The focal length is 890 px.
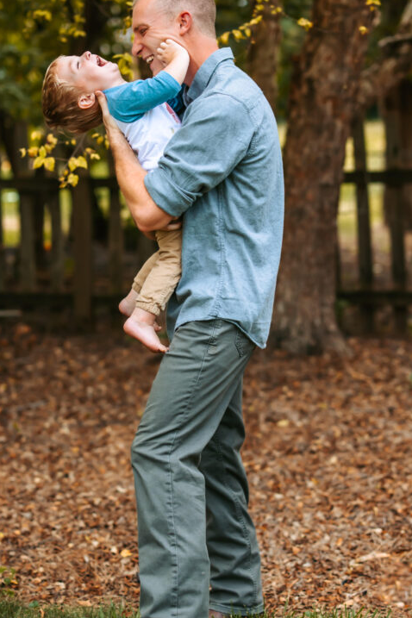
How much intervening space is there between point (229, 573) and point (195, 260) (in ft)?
3.78

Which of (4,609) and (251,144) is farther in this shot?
(4,609)

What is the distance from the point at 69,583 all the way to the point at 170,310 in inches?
59.6

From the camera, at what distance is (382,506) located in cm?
422

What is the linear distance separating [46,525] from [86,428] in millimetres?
1155

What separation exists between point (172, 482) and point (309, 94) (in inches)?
146

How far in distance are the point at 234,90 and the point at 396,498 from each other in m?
2.44

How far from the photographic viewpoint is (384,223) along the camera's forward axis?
12.4m

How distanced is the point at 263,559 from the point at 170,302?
1561 mm

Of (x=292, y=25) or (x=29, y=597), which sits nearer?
(x=29, y=597)

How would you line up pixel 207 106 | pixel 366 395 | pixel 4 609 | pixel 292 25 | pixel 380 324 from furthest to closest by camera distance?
1. pixel 292 25
2. pixel 380 324
3. pixel 366 395
4. pixel 4 609
5. pixel 207 106

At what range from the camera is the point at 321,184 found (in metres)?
5.77

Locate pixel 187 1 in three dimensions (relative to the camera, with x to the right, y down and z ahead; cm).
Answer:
(-6, -92, 265)

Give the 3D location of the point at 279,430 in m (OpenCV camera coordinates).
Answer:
(0.42, 0.69, 5.06)

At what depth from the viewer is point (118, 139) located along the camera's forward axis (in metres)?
2.62

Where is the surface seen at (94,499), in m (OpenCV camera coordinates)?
(-0.55, 0.94, 4.39)

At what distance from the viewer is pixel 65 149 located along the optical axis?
6063 millimetres

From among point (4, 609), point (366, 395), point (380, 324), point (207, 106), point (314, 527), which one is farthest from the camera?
point (380, 324)

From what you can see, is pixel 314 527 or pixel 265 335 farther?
pixel 314 527

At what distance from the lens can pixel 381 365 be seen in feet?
19.6

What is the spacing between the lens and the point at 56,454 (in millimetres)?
4925

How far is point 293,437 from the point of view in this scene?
497 centimetres

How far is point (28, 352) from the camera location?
6531 mm
